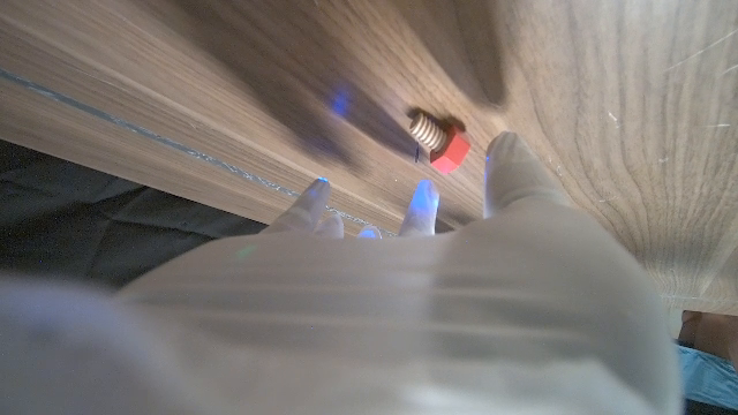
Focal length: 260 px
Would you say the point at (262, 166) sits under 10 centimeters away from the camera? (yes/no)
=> No.
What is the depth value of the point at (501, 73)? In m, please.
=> 0.116 meters.
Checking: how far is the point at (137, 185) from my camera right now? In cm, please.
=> 42.2 centimeters.
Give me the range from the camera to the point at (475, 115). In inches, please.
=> 5.6 inches.
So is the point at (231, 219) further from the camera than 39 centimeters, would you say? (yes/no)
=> Yes.
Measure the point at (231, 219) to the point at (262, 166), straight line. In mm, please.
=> 305 millimeters.
